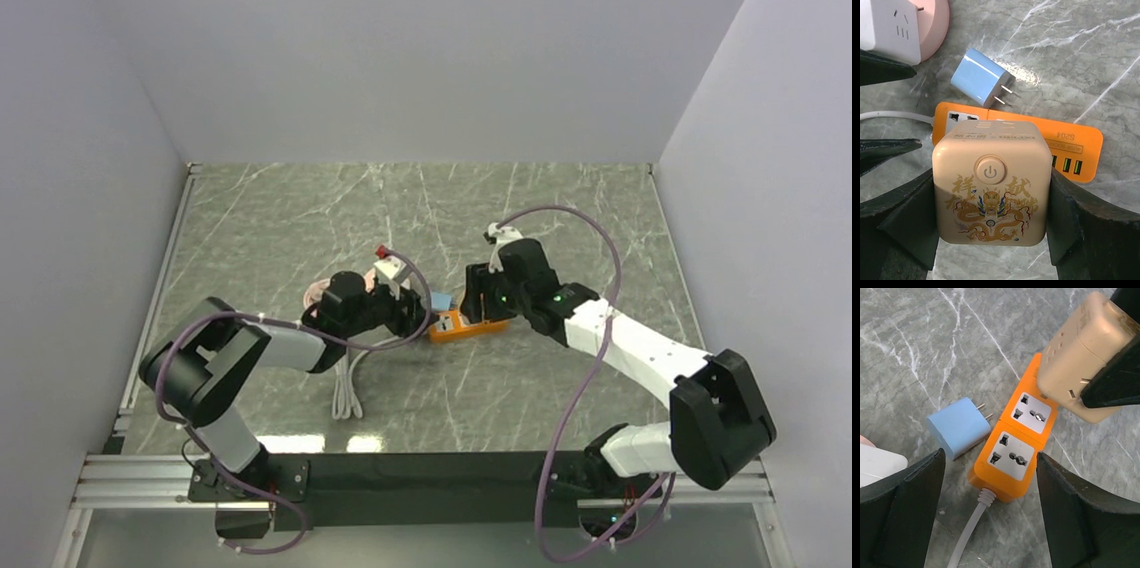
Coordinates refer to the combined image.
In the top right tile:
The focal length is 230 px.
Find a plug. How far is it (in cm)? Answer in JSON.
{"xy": [992, 181], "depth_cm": 10.5}
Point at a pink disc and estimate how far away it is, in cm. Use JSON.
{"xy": [937, 23], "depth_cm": 22.8}
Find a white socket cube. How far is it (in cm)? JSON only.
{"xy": [875, 26], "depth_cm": 17.4}
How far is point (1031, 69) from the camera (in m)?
0.230
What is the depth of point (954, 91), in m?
0.255
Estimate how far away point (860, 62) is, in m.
0.174
